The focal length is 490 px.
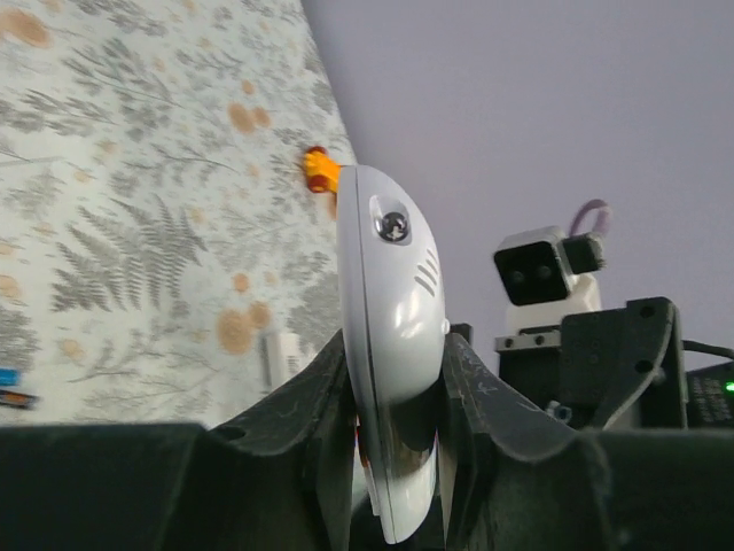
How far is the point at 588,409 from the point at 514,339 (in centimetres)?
6.4

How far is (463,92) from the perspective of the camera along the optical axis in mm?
742

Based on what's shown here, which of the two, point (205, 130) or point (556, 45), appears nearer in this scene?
point (205, 130)

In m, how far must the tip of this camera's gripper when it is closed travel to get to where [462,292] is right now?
0.670

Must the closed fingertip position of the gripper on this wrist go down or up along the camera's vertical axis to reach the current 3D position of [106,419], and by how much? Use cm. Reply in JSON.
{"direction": "down", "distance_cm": 8.6}

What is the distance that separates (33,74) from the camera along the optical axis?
0.412m

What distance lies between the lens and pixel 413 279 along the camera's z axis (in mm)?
109

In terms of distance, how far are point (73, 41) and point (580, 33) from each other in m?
0.596

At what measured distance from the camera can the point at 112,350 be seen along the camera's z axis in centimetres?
39.8

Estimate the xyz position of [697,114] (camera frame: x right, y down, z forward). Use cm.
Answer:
(43.0, -21.0, 60.1)

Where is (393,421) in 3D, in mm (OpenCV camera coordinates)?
(6, 33, 112)

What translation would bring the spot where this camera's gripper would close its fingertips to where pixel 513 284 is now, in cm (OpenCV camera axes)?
(8.1, -1.5, 15.4)

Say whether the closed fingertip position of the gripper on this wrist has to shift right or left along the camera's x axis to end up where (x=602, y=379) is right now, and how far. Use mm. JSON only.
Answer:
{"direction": "right", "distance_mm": 108}

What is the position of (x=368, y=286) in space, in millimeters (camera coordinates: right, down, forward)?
(1, 2, 106)

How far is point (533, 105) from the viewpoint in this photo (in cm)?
69.7

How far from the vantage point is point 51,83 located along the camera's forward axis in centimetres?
42.2

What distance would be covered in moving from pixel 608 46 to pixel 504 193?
0.789 ft

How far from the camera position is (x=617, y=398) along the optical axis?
0.198 meters

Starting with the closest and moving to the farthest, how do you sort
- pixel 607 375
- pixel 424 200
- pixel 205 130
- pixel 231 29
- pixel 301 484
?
pixel 301 484
pixel 607 375
pixel 205 130
pixel 231 29
pixel 424 200

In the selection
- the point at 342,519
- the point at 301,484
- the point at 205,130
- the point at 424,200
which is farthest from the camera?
the point at 424,200

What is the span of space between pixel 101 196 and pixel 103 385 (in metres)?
0.156

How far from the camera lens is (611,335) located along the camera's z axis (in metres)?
0.244

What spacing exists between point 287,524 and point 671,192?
726 mm

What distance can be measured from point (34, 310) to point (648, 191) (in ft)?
2.276

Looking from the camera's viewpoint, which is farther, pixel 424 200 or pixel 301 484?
pixel 424 200

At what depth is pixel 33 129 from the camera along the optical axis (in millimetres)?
399

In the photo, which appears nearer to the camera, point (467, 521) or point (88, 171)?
point (467, 521)
